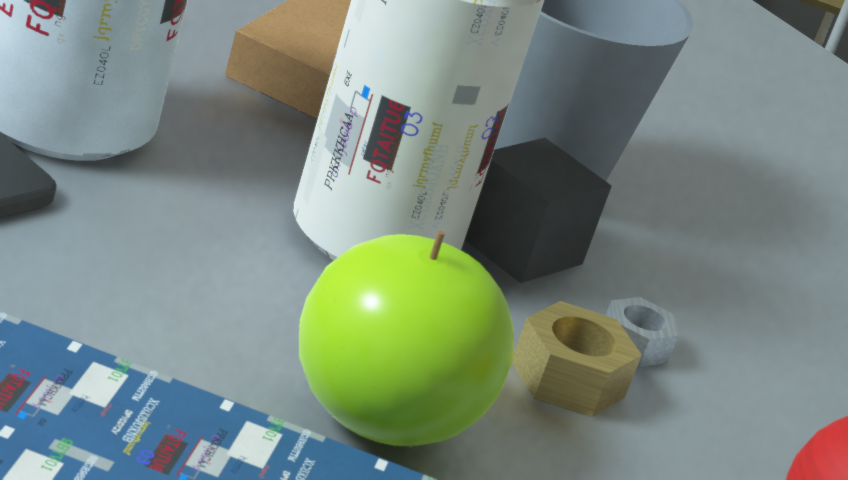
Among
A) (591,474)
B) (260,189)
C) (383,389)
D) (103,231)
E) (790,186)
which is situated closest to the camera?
(383,389)

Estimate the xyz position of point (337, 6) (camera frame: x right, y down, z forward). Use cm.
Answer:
(-3.9, -10.5, 93.9)

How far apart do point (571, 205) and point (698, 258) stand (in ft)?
0.29

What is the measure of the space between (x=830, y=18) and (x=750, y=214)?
42.87 inches

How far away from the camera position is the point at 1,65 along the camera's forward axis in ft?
2.59

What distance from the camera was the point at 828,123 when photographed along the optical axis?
1.04m

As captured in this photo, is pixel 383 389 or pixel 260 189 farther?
pixel 260 189

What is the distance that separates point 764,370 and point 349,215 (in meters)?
0.18

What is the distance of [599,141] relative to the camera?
2.837 ft

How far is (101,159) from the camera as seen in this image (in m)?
0.81

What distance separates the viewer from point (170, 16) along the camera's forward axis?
791 millimetres

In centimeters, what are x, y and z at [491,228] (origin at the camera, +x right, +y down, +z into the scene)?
(2.7, -0.5, 82.8)

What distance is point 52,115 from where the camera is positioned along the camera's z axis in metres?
0.79

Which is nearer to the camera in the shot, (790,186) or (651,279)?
(651,279)

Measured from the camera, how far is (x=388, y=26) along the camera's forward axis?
745mm

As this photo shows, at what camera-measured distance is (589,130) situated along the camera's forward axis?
85.9cm

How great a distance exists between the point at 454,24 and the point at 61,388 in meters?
0.19

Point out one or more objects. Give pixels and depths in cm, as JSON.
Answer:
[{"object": "block", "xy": [536, 210], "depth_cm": 80.9}]
